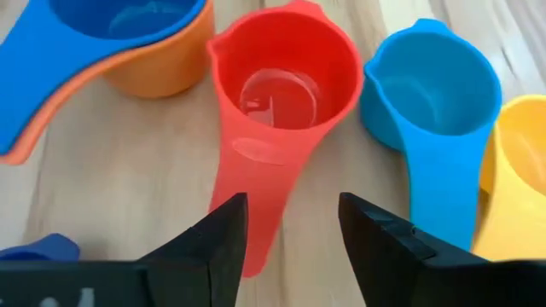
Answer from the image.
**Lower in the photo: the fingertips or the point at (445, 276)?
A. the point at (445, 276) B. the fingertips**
A.

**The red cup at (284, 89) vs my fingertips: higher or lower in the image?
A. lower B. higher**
B.

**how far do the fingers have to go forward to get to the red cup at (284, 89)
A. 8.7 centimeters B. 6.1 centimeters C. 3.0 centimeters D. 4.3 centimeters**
A.

